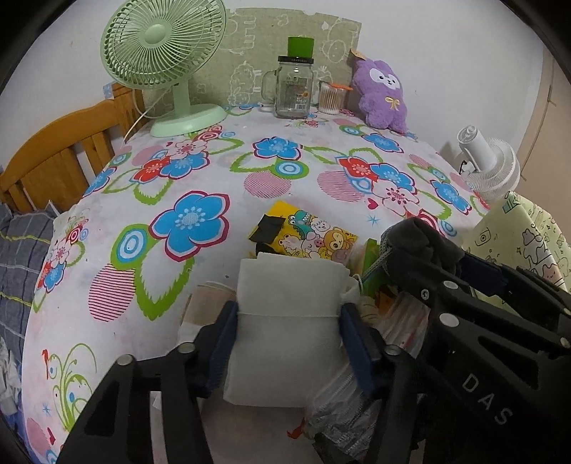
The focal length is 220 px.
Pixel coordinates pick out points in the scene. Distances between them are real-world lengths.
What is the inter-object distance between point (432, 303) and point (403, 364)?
3.4 cm

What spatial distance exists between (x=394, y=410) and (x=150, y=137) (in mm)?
510

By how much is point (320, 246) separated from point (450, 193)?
0.282 meters

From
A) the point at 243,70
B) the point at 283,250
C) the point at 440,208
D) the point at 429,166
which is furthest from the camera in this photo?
the point at 243,70

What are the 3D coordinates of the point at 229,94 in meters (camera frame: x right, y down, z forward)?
(-0.147, -0.392, 0.442)

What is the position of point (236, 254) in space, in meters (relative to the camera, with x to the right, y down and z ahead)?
(-0.042, 0.004, 0.176)

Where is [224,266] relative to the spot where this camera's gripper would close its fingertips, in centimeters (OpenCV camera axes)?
(-4.9, -2.1, 3.7)

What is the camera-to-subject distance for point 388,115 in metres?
0.397

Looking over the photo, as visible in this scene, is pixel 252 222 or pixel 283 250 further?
pixel 252 222

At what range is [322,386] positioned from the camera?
98mm

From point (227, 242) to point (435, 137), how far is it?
0.831 meters

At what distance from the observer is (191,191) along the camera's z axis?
0.226 meters

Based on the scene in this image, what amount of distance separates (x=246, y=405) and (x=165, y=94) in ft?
2.057

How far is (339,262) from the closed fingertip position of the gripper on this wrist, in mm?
49

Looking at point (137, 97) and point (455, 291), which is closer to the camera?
point (455, 291)

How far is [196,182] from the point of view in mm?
238

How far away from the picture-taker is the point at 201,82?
39.8 centimetres

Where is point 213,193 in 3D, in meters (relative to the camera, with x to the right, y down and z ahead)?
(-0.080, -0.061, 0.225)

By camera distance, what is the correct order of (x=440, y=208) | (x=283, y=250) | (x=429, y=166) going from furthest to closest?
1. (x=429, y=166)
2. (x=440, y=208)
3. (x=283, y=250)

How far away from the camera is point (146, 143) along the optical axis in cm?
32.3

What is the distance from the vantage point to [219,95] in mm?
436

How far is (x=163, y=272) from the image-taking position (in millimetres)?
159

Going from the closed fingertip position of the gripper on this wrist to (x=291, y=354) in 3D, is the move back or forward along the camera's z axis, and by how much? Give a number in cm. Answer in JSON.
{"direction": "back", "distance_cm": 2.9}

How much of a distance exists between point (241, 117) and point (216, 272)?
379 millimetres

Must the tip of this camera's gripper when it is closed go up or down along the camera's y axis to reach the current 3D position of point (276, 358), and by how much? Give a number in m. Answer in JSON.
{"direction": "down", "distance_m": 0.020}

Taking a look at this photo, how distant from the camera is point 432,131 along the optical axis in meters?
0.577

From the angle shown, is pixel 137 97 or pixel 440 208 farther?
pixel 137 97
